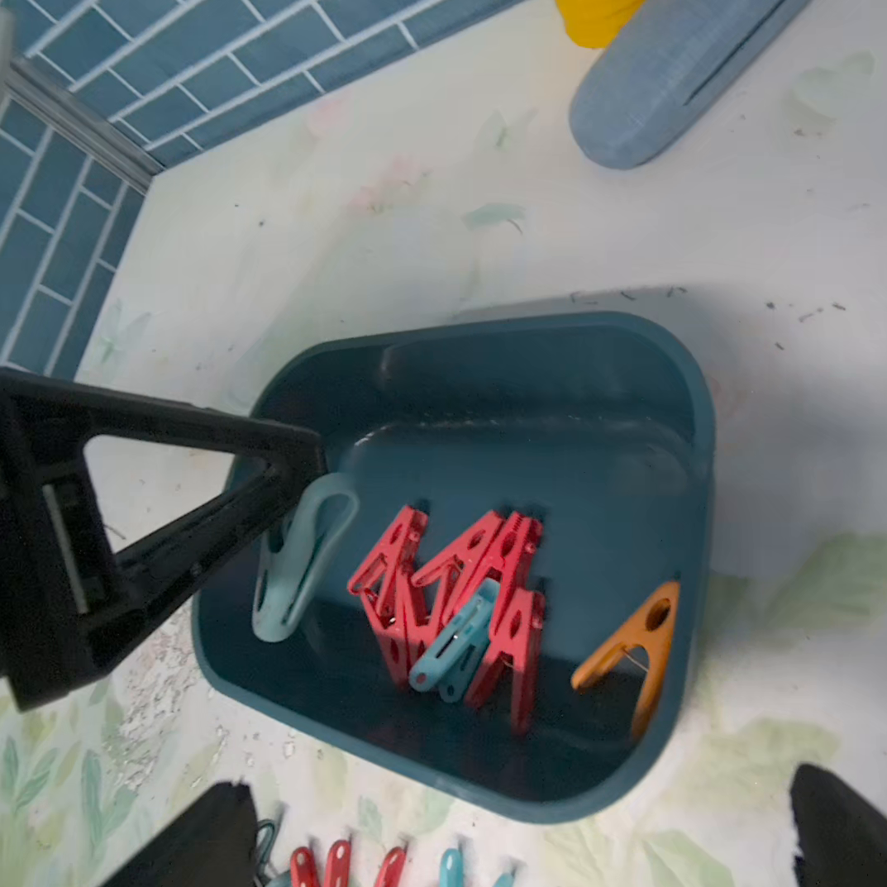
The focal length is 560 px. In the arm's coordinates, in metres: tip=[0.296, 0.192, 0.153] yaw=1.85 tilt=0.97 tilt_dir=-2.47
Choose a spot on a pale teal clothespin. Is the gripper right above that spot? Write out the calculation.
Pale teal clothespin: at (446, 667)
Where the gripper would land: (648, 776)
Offset right in the image ≈ -0.101 m
Offset up in the image ≈ 0.036 m
Image right, in the arm's axes = (cos(yaw), sin(yaw)) = (cos(1.85), sin(1.85)) = (-0.276, 0.961)
Image up, in the arm's axes = (-sin(yaw), cos(yaw)) = (-0.961, -0.276)
Move = offset right × image right + offset up × image up = -0.101 × (-0.276, 0.961) + 0.036 × (-0.961, -0.276) = (-0.007, -0.107) m
Target = tip + move = (0.296, 0.192) + (-0.007, -0.107) = (0.289, 0.085) m
Length of the move = √((-0.007)² + (-0.107)²) = 0.107 m
Lined up (within 0.02 m)? 0.107 ≥ 0.02, so no
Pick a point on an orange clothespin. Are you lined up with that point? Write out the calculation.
Orange clothespin: at (645, 633)
Where the gripper would land: (648, 776)
Offset right in the image ≈ -0.012 m
Offset up in the image ≈ 0.045 m
Image right, in the arm's axes = (cos(yaw), sin(yaw)) = (cos(1.85), sin(1.85)) = (-0.276, 0.961)
Image up, in the arm's axes = (-sin(yaw), cos(yaw)) = (-0.961, -0.276)
Move = offset right × image right + offset up × image up = -0.012 × (-0.276, 0.961) + 0.045 × (-0.961, -0.276) = (-0.040, -0.024) m
Target = tip + move = (0.296, 0.192) + (-0.040, -0.024) = (0.256, 0.168) m
Length of the move = √((-0.040)² + (-0.024)²) = 0.047 m
Lined up (within 0.02 m)? 0.047 ≥ 0.02, so no
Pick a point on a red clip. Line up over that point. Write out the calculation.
Red clip: at (518, 622)
Where the gripper would land: (648, 776)
Offset right in the image ≈ -0.072 m
Offset up in the image ≈ 0.054 m
Image right, in the arm's axes = (cos(yaw), sin(yaw)) = (cos(1.85), sin(1.85)) = (-0.276, 0.961)
Image up, in the arm's axes = (-sin(yaw), cos(yaw)) = (-0.961, -0.276)
Move = offset right × image right + offset up × image up = -0.072 × (-0.276, 0.961) + 0.054 × (-0.961, -0.276) = (-0.032, -0.084) m
Target = tip + move = (0.296, 0.192) + (-0.032, -0.084) = (0.264, 0.108) m
Length of the move = √((-0.032)² + (-0.084)²) = 0.090 m
Already lined up (within 0.02 m)? 0.090 ≥ 0.02, so no
